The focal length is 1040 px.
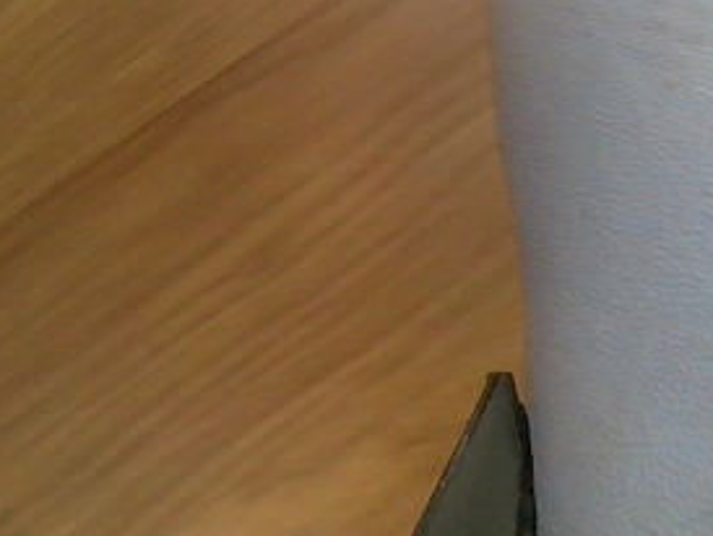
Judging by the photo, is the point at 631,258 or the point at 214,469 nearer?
the point at 631,258

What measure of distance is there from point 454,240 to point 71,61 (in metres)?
0.13

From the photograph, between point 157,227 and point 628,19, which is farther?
point 157,227

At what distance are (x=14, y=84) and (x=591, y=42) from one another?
284mm

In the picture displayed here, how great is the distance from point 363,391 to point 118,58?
0.426 feet

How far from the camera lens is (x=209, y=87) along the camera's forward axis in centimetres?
32.9

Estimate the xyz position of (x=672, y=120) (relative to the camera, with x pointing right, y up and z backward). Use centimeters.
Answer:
(2.4, 1.1, -7.6)

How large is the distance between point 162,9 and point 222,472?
0.14 meters

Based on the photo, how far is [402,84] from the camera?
1.062 feet

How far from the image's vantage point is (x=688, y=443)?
6.9 centimetres

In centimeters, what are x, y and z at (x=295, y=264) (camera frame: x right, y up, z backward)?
(-1.8, 0.2, -32.2)

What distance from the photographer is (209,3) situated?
0.33m

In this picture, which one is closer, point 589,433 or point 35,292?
point 589,433

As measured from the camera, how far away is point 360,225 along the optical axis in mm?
321

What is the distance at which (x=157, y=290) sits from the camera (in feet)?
1.07

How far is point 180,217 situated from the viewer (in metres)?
0.33

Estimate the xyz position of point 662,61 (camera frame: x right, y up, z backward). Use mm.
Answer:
(24, 16, -78)

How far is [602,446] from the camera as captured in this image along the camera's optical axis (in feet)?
0.24

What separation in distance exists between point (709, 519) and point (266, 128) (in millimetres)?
271

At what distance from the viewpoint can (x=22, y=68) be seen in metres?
0.33
